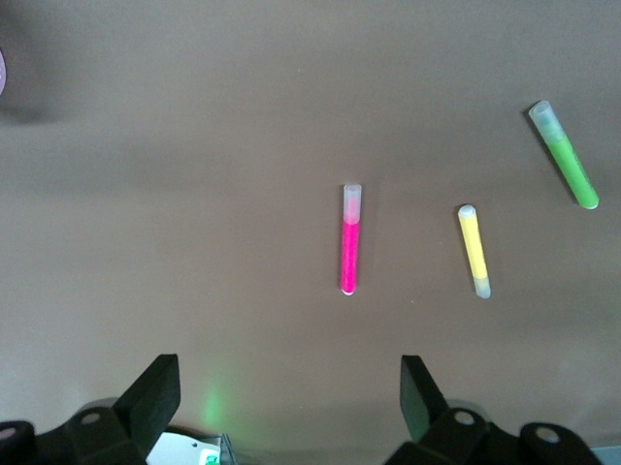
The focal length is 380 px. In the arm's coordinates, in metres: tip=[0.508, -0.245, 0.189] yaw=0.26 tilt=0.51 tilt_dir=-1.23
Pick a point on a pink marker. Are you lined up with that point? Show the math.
Pink marker: pixel (352, 193)
Where the gripper would land: (289, 179)
Error right in the image ≈ 0.055 m
Error up in the image ≈ -0.011 m
Image right, in the arm's axes = (cos(yaw), sin(yaw)) = (cos(0.26), sin(0.26)) = (0.966, 0.257)
Image up, in the arm's axes = (-sin(yaw), cos(yaw)) = (-0.257, 0.966)
Move = error right × image right + error up × image up = 0.055 × (0.966, 0.257) + (-0.011) × (-0.257, 0.966) = (0.056, 0.004) m
Target = tip + move = (0.508, -0.245) + (0.056, 0.004) = (0.564, -0.241) m
Distance to move = √(0.056² + 0.004²) = 0.056 m
Lined up (within 0.02 m)? 0.056 ≥ 0.02, so no
